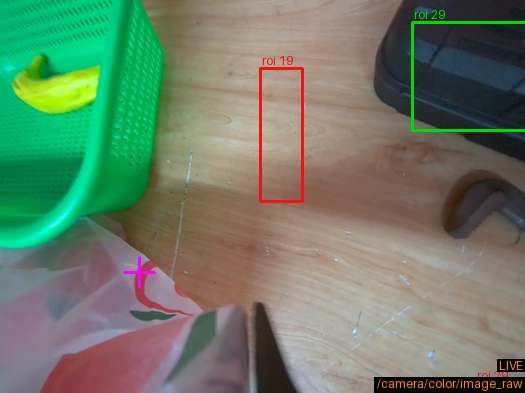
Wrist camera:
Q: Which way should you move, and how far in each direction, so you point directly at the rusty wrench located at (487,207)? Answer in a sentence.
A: Pointing the fingers straight at the rusty wrench located at (487,207) calls for a shift of 17.1 cm right and 0.7 cm up.
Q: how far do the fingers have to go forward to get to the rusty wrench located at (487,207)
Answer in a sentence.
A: Along where the gripper points, the separation between its tips and the rusty wrench located at (487,207) is 7.1 cm.
